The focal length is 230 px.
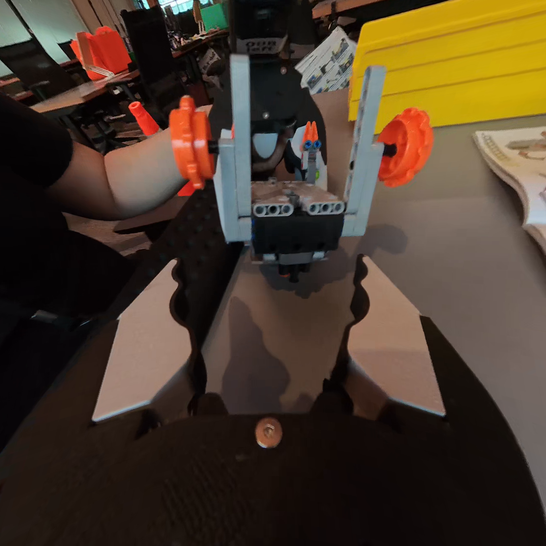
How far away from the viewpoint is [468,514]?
4.0 centimetres

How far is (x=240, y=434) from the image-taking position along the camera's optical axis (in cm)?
5.0

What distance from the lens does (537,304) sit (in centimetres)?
15.4

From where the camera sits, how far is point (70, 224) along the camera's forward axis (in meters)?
1.885

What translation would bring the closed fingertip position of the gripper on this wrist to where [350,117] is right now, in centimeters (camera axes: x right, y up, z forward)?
(11.5, 21.5, 18.2)

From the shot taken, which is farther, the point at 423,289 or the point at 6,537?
the point at 423,289

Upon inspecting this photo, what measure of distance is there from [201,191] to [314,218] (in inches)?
8.96

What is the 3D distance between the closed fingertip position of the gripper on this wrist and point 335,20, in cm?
160.6

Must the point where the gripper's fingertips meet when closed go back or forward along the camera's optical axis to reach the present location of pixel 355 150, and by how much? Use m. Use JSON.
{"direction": "back", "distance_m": 0.027}

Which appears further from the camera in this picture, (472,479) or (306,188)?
(306,188)

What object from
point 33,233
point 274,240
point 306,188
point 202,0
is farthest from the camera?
point 202,0

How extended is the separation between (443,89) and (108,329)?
1.408 feet

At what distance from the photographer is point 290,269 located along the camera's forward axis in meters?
0.172

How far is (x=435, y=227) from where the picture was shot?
0.704 feet

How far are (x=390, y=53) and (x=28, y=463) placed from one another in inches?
16.59

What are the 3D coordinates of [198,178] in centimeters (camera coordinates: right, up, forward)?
(-3.7, 4.8, 11.6)

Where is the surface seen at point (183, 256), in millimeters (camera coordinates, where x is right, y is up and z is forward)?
(-90, 17, 231)

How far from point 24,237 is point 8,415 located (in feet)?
0.502

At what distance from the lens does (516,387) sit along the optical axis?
13.0 centimetres

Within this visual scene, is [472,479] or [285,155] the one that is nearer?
[472,479]

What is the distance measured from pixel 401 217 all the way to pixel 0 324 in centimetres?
36.8

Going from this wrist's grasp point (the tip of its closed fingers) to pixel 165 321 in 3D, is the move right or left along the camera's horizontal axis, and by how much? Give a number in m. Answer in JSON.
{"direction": "left", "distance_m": 0.038}

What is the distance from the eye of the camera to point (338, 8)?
1.089m

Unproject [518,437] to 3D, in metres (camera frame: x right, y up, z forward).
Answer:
(0.125, -0.084, 0.117)

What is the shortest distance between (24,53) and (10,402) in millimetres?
3680

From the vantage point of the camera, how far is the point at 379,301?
0.093m

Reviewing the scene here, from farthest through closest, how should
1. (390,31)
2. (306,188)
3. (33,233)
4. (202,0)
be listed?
(202,0), (390,31), (33,233), (306,188)
